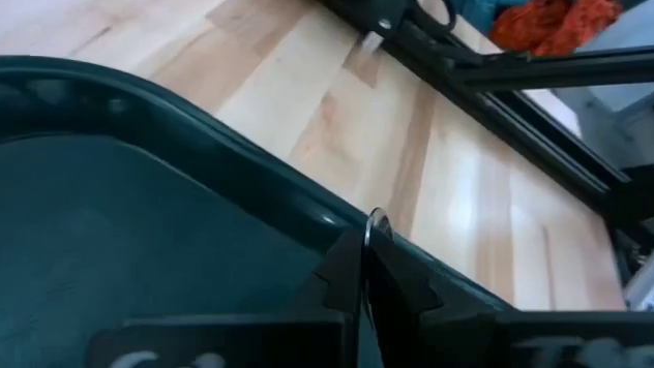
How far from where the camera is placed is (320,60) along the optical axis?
246 mm

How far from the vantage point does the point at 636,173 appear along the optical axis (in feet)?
1.117

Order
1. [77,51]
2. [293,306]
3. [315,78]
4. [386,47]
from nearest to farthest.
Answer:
[293,306] → [77,51] → [315,78] → [386,47]

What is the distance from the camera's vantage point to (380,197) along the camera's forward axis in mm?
208

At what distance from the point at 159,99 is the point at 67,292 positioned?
0.261 ft

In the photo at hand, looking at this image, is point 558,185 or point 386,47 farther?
point 558,185

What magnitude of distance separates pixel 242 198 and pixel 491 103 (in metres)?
0.256

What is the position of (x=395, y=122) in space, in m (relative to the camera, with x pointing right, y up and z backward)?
(0.052, 0.047, -0.254)

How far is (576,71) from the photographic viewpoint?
0.862 ft

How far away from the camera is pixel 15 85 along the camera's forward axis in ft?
0.397

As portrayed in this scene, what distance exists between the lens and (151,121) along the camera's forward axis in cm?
14.4

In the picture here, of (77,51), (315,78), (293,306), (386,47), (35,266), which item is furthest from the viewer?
(386,47)

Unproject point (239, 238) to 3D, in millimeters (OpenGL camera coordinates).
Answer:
(-39, -25, -151)

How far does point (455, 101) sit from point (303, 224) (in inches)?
8.70

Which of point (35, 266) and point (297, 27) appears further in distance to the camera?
point (297, 27)

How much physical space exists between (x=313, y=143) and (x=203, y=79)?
7.1cm

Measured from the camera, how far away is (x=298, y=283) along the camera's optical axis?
0.508 ft

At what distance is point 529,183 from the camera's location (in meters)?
0.311

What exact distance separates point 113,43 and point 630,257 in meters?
0.461

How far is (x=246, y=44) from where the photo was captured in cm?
21.6

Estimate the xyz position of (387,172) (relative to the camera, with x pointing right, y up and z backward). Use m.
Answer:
(0.040, 0.008, -0.222)

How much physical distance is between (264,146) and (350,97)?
0.087 m

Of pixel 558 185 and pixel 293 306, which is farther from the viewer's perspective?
pixel 558 185
